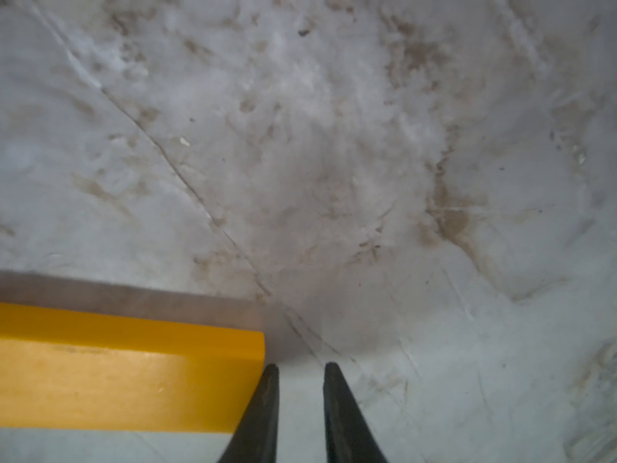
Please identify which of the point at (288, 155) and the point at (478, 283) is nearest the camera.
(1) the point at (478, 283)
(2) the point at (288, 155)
(2) the point at (288, 155)
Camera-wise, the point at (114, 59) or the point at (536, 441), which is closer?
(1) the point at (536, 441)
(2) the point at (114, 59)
(2) the point at (114, 59)
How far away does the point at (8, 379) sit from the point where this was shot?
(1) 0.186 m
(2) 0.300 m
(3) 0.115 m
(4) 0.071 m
(4) 0.071 m
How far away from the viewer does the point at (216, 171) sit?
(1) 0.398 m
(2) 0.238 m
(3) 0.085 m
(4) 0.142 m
(3) 0.085 m
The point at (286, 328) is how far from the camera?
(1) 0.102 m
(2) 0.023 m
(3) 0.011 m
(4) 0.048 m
(1) 0.102 m
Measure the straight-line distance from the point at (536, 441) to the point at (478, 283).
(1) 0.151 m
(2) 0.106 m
(2) 0.106 m
